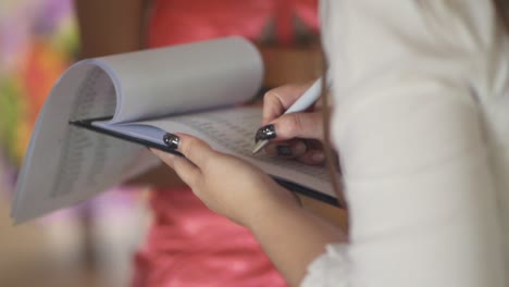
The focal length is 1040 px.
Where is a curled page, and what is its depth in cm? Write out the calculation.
Pixel: (123, 100)
Edges: (16, 185), (247, 41)
Size in the image = √((247 - 16)² + (185 - 41)²) = 272 px
Real size ≈ 28.7 cm
Depth = focal length · real size / size in the image = 1040 · 28.7 / 272 = 109.7 cm
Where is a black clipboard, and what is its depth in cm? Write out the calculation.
Pixel: (166, 149)
Edges: (71, 121), (338, 203)
Size in the image = √((338 - 71)² + (203 - 121)²) = 279 px
Real size ≈ 24.9 cm
Depth = focal length · real size / size in the image = 1040 · 24.9 / 279 = 92.8 cm
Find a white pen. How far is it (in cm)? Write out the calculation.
Pixel: (297, 108)
Edges: (252, 153), (321, 78)
Size in the image = √((321 - 252)² + (153 - 78)²) = 102 px
Real size ≈ 9.4 cm
Depth = focal length · real size / size in the image = 1040 · 9.4 / 102 = 95.8 cm
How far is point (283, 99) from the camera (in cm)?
103.9
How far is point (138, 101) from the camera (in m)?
1.046
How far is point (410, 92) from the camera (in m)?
0.765
